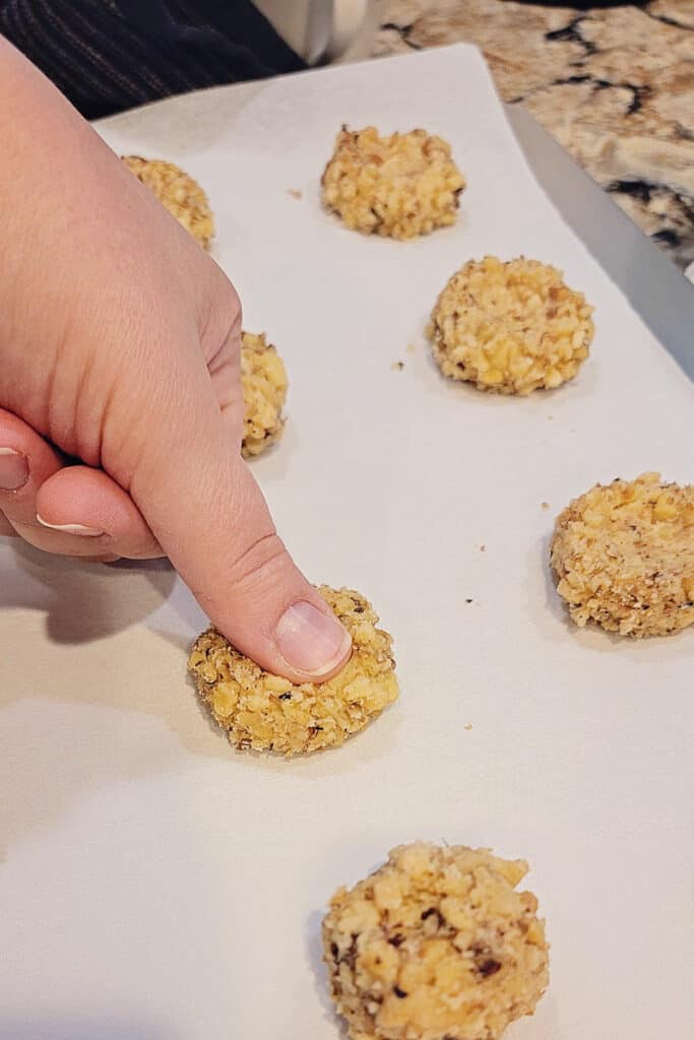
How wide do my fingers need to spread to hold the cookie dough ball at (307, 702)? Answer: About 0.039 m, judging by the image.
